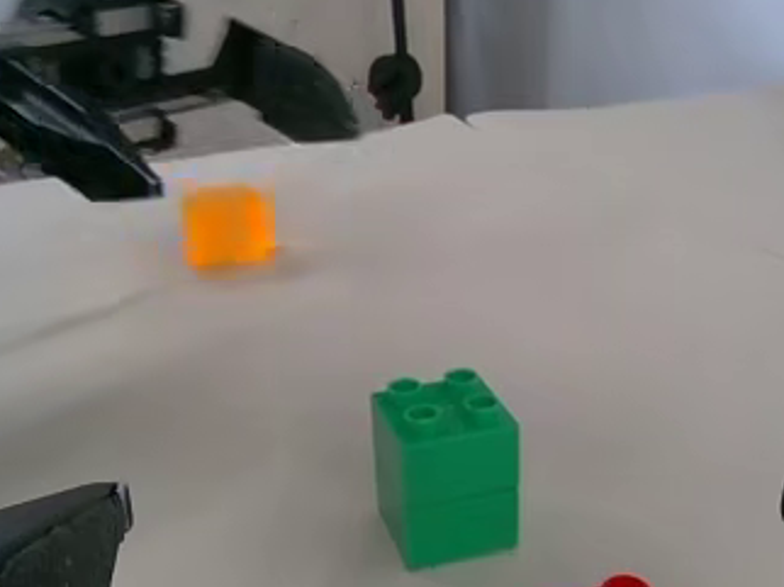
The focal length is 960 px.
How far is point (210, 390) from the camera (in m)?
0.344
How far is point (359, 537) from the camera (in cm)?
26.8
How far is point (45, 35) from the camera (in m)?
0.330
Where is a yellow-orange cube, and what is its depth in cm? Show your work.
Location: (227, 225)
Edge pixels: (180, 230), (272, 225)
Size in pixels = √((272 - 180)² + (230 - 225)²) = 92 px
True size ≈ 4.3 cm
Depth = focal length · true size / size in pixels = 960 · 4.3 / 92 = 44.9 cm
